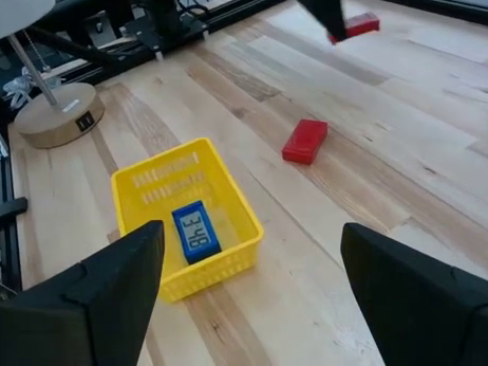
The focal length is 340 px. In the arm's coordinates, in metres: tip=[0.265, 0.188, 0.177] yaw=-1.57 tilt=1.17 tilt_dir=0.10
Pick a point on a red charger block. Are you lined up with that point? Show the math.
Red charger block: pixel (300, 149)
Going straight down, the gripper lands: below the picture
Error right in the picture ≈ 0.039 m
Error up in the picture ≈ 0.240 m
Picture right, in the arm's axes = (cos(yaw), sin(yaw)) = (cos(-1.57), sin(-1.57)) = (0.001, -1.000)
Picture up, in the arm's axes = (-sin(yaw), cos(yaw)) = (1.000, 0.001)
Move = error right · picture right + error up · picture up = 0.039 · (0.001, -1.000) + 0.240 · (1.000, 0.001) = (0.240, -0.039) m
Goal = tip + move = (0.265, 0.188) + (0.240, -0.039) = (0.505, 0.149) m
Length of the move = √(0.240² + (-0.039)²) = 0.243 m
Lined up (within 0.02 m)? 0.243 ≥ 0.02, so no
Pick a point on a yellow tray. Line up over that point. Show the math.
Yellow tray: pixel (181, 177)
Going straight down, the gripper lands: below the picture
Error right in the picture ≈ -0.098 m
Error up in the picture ≈ 0.214 m
Picture right, in the arm's axes = (cos(yaw), sin(yaw)) = (cos(-1.57), sin(-1.57)) = (0.001, -1.000)
Picture up, in the arm's axes = (-sin(yaw), cos(yaw)) = (1.000, 0.001)
Move = error right · picture right + error up · picture up = -0.098 · (0.001, -1.000) + 0.214 · (1.000, 0.001) = (0.214, 0.098) m
Goal = tip + move = (0.265, 0.188) + (0.214, 0.098) = (0.479, 0.286) m
Length of the move = √(0.214² + 0.098²) = 0.235 m
Already lined up (within 0.02 m)? 0.235 ≥ 0.02, so no
